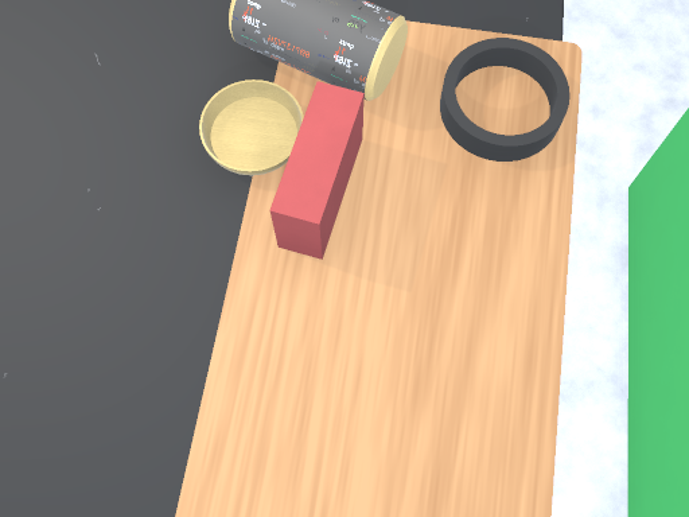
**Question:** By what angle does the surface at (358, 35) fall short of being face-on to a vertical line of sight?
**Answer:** 20 deg.

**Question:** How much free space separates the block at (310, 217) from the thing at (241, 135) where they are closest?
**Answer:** 0.007 meters.

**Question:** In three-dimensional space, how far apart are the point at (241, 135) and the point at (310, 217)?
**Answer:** 0.125 meters.

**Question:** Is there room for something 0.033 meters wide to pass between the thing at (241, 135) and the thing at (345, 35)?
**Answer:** No.

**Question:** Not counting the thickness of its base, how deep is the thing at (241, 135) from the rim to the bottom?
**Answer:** 0.015 meters.

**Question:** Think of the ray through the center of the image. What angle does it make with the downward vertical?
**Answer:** 21 deg.

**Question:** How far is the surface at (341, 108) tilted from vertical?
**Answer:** 90 deg.

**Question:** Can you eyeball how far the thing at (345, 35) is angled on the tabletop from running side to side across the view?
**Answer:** 27 deg.

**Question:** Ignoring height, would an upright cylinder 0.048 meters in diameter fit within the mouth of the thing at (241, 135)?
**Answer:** Yes.

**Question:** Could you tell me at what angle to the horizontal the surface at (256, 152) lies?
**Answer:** 0 deg.

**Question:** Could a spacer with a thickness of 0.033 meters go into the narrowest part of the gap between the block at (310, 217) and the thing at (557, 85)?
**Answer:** Yes.

